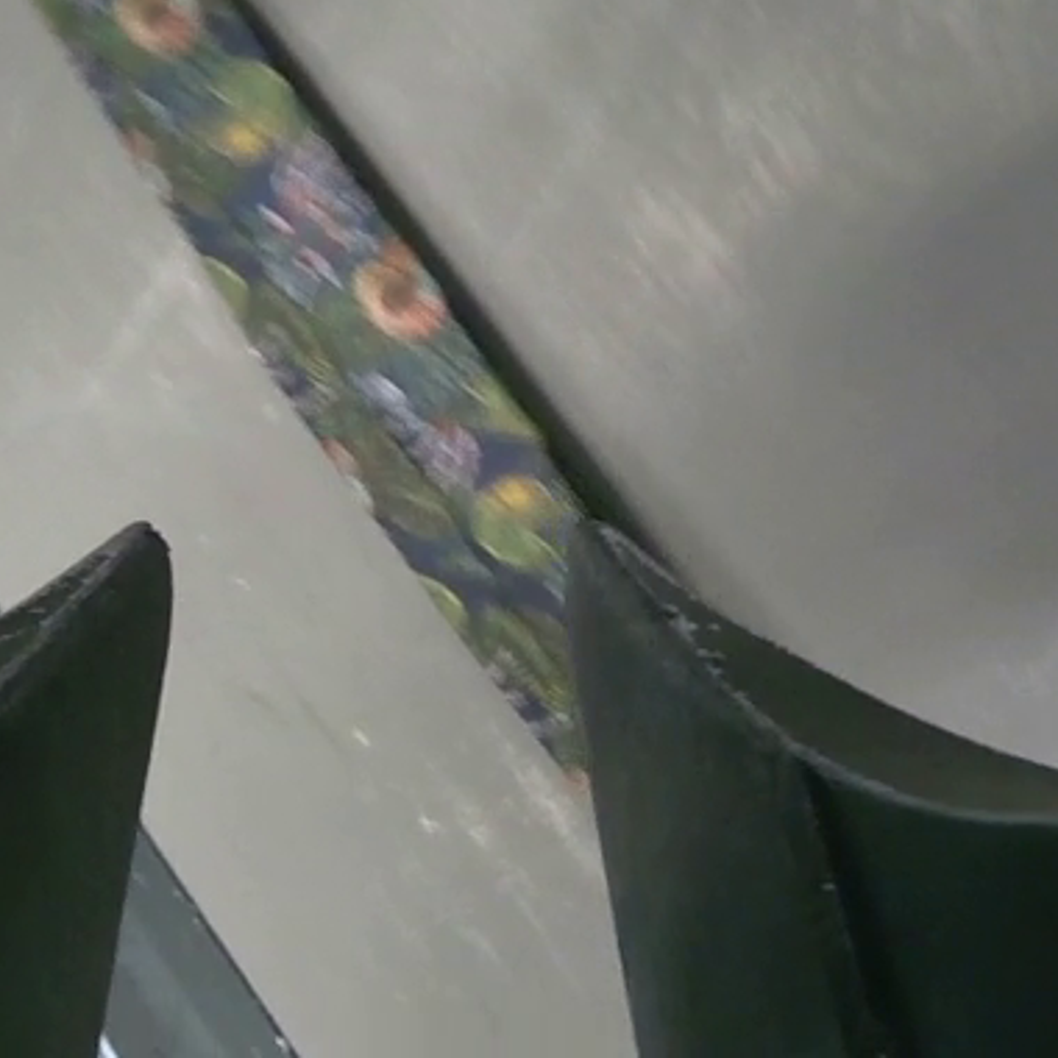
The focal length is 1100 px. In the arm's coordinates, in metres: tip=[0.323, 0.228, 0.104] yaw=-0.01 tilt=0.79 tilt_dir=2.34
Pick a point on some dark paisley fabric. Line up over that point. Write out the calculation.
Dark paisley fabric: pixel (335, 304)
Going straight down, the gripper lands at: (632, 376)
Error right in the image ≈ -0.075 m
Error up in the image ≈ 0.002 m
Image right, in the arm's axes = (cos(yaw), sin(yaw)) = (cos(-0.01), sin(-0.01)) = (1.000, -0.010)
Image up, in the arm's axes = (-sin(yaw), cos(yaw)) = (0.010, 1.000)
Move = error right × image right + error up × image up = -0.075 × (1.000, -0.010) + 0.002 × (0.010, 1.000) = (-0.075, 0.003) m
New position = tip + move = (0.323, 0.228) + (-0.075, 0.003) = (0.248, 0.231) m
Distance to move = √((-0.075)² + 0.003²) = 0.075 m
Lined up before the move (within 0.02 m)? 0.075 ≥ 0.02, so no
